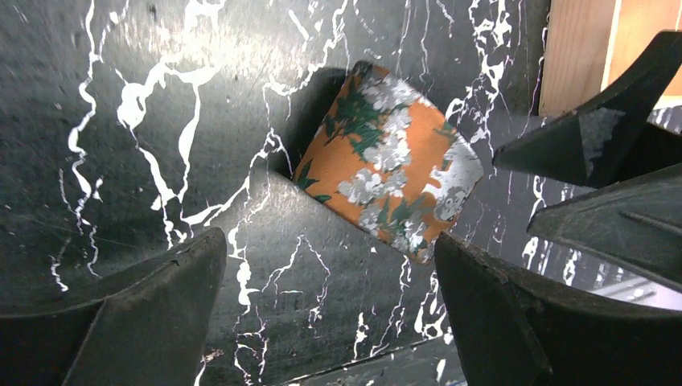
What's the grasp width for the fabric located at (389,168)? 9.1 cm
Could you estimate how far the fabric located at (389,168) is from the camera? 17.0 cm
